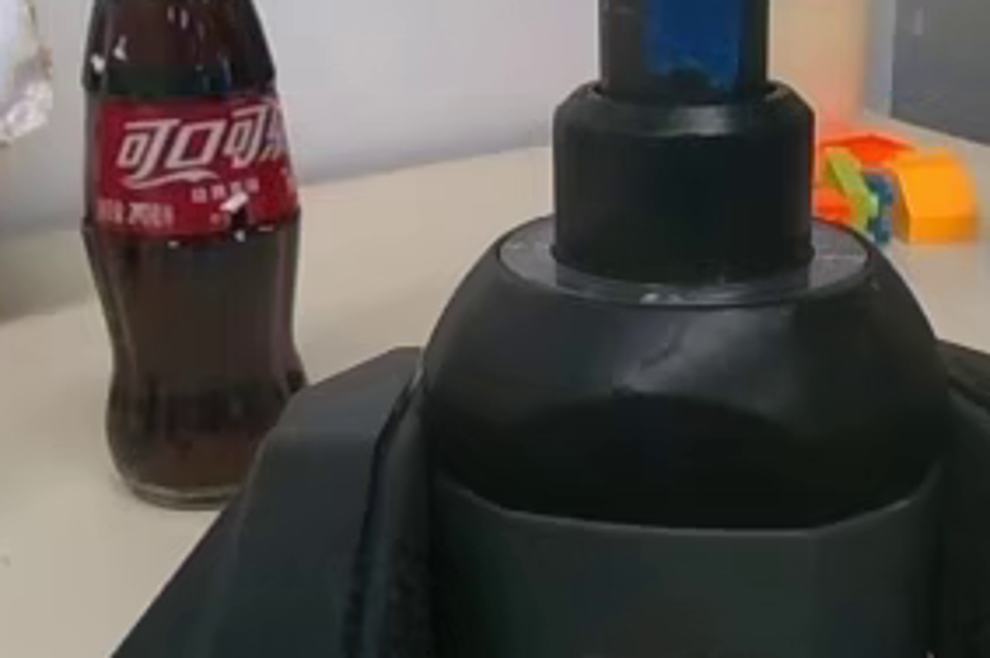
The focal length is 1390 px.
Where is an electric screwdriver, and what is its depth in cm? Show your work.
Location: (680, 575)
Endpoints: (428, 470), (939, 470)
Size in the image = 939 − 428 = 511 px
Real size ≈ 3.1 cm
Distance = focal length × real size / size in the image = 1390 × 3.1 / 511 = 8.4 cm
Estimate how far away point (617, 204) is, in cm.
8.1
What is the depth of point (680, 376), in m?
0.077
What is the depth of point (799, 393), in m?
0.078
